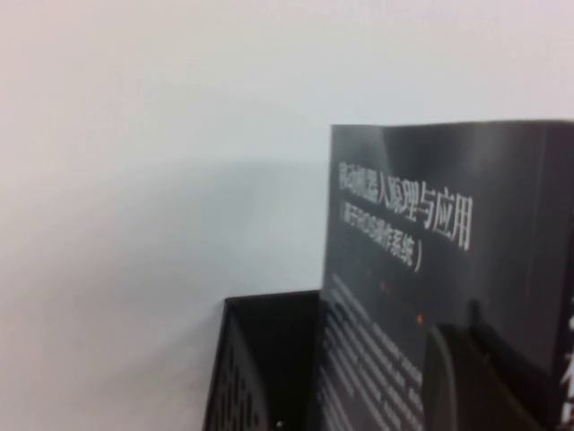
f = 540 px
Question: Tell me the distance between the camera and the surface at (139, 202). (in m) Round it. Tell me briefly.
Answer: Looks like 0.33 m.

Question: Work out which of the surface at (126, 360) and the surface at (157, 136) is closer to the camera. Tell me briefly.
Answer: That's the surface at (157, 136).

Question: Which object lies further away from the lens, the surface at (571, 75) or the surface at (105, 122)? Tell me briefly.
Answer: The surface at (571, 75) is further away.

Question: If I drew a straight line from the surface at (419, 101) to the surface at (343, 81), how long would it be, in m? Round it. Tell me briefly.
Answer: Straight line: 0.06 m.

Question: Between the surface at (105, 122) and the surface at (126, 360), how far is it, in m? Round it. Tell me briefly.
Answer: Straight line: 0.17 m.

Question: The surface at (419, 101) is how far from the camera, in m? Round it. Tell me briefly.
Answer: Somewhere near 0.37 m.

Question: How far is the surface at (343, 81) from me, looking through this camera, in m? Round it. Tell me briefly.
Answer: Close to 0.35 m.

